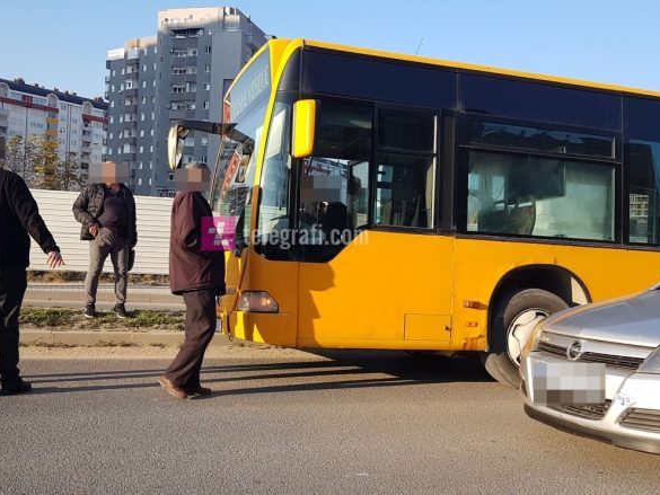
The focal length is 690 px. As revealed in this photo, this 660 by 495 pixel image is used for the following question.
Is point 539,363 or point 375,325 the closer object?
point 539,363

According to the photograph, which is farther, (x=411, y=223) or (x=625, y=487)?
(x=411, y=223)

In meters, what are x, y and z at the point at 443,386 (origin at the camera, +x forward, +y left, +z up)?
(6.57, -1.07, -1.31)

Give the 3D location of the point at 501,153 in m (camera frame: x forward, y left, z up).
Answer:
(6.38, -1.57, 0.86)

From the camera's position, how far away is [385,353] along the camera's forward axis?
333 inches

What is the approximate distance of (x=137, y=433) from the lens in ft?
14.9

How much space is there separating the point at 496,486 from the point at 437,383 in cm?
286

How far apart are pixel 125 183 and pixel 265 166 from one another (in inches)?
153

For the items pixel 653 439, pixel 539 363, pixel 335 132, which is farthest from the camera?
pixel 335 132

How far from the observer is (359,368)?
23.9ft

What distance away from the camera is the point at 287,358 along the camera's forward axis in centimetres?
763

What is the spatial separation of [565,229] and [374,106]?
2.17 m

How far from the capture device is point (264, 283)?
5687 millimetres

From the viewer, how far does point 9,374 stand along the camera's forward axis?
213 inches

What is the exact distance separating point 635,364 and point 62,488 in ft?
10.0

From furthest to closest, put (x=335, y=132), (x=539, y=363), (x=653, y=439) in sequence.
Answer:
(x=335, y=132) → (x=539, y=363) → (x=653, y=439)

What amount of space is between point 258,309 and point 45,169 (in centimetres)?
5176

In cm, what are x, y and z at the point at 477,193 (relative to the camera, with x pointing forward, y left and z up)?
(629, -133, 49)

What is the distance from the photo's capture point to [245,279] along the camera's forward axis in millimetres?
5741

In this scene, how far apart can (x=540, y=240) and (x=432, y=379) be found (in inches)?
67.7

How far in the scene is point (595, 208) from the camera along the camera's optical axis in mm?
6652

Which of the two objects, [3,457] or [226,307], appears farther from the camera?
[226,307]

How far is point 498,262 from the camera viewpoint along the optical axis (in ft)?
20.6
